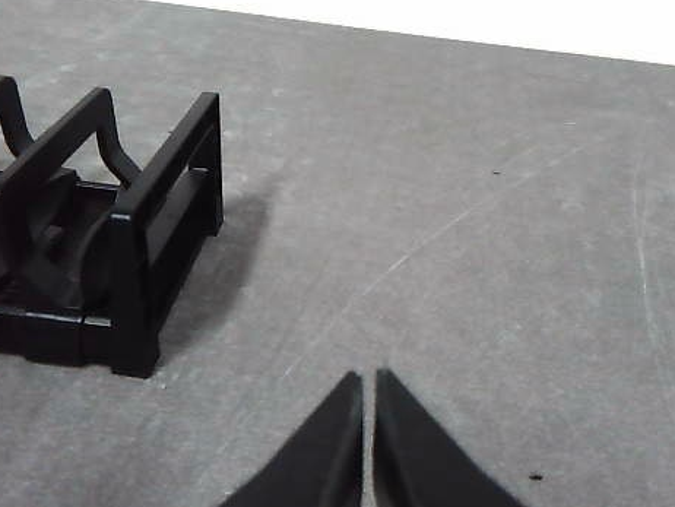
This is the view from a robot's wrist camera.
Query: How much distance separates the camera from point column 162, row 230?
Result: About 286 mm from the camera.
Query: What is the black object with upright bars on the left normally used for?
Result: It is normally used to hold items upright between its bars.
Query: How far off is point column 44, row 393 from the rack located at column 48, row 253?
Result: It's about 61 mm.
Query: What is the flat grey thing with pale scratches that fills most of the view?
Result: It is a tabletop or similar flat work surface.
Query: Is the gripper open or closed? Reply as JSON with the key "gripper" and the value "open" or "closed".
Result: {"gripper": "closed"}
